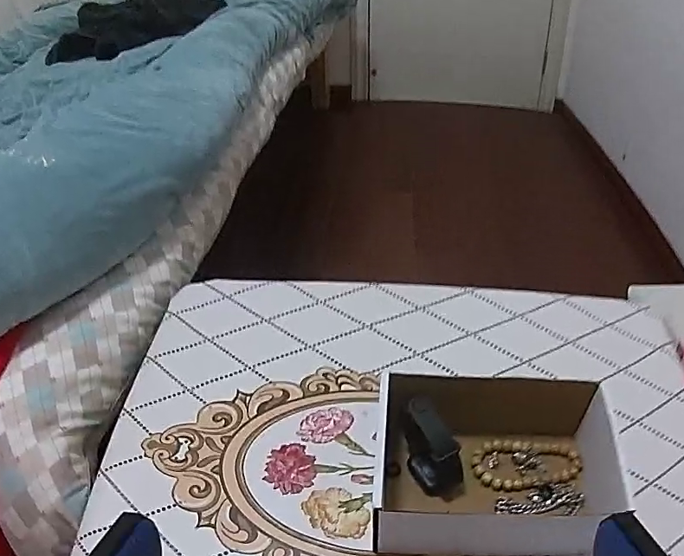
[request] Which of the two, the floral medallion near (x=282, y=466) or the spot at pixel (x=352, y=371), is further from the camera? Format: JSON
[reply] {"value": "spot at pixel (x=352, y=371)"}
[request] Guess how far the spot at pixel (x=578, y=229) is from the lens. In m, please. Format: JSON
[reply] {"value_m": 1.51}
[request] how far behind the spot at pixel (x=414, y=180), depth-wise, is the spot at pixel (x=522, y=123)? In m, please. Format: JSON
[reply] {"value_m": 0.46}
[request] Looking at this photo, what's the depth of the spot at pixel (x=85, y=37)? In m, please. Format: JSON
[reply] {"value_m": 1.32}
